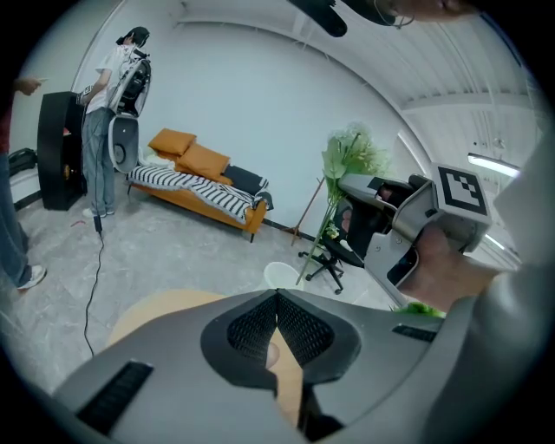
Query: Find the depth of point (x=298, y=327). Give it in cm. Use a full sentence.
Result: Relative to the camera, point (x=298, y=327) sits at a depth of 7.7 centimetres.
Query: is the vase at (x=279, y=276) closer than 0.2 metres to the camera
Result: nope
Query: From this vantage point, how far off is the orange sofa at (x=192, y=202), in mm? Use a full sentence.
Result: The distance between the lens and the orange sofa at (x=192, y=202) is 1137 millimetres.
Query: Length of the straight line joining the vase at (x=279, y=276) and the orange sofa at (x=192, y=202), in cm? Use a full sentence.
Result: Between the vase at (x=279, y=276) and the orange sofa at (x=192, y=202), the distance is 125.4 centimetres.
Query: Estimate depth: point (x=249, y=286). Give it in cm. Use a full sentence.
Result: The distance from the camera to point (x=249, y=286) is 95.7 centimetres.
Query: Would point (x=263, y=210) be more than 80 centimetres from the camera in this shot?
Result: yep
